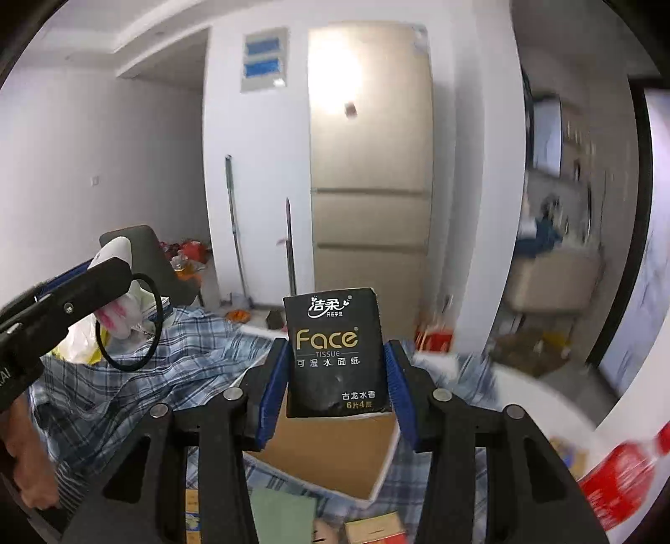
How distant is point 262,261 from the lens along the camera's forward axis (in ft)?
5.946

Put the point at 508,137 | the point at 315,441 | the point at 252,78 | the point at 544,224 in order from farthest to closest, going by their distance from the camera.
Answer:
1. the point at 252,78
2. the point at 544,224
3. the point at 508,137
4. the point at 315,441

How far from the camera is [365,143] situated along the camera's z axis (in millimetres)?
950

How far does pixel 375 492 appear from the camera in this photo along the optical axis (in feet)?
0.669

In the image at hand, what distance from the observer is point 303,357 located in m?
0.115

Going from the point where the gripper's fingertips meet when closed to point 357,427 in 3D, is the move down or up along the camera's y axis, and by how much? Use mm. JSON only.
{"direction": "down", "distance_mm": 172}

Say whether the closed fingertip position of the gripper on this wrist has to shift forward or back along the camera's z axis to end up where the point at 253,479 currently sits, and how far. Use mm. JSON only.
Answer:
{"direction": "forward", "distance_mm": 106}

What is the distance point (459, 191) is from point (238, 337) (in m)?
1.392

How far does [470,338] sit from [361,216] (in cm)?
95.9

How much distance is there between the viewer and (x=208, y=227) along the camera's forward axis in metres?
3.341

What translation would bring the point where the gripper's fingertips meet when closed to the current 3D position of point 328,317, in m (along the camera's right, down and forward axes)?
(-0.004, -0.018, -0.006)

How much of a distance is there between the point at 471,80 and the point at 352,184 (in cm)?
90.8

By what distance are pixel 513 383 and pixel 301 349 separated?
1.499ft

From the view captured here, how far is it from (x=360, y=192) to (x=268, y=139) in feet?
2.812

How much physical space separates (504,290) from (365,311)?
1.529 metres

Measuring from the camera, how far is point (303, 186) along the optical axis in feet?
5.061

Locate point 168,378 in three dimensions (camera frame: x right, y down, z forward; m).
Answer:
(-0.288, 0.172, 0.354)

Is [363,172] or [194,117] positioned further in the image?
[194,117]

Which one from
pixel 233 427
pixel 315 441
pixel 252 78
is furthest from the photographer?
pixel 252 78

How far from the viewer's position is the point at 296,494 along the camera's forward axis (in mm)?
220

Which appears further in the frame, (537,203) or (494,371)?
(537,203)

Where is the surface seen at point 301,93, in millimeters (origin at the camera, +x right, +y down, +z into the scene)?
(-205, -1161, 1290)

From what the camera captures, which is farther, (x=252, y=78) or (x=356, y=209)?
(x=252, y=78)

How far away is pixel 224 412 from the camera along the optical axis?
0.210 feet

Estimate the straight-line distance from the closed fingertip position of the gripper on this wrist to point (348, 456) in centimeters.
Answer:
24.1

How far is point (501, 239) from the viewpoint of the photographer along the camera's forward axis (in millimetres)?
1075

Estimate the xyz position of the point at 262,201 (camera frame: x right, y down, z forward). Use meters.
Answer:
(-0.481, -0.524, 1.624)
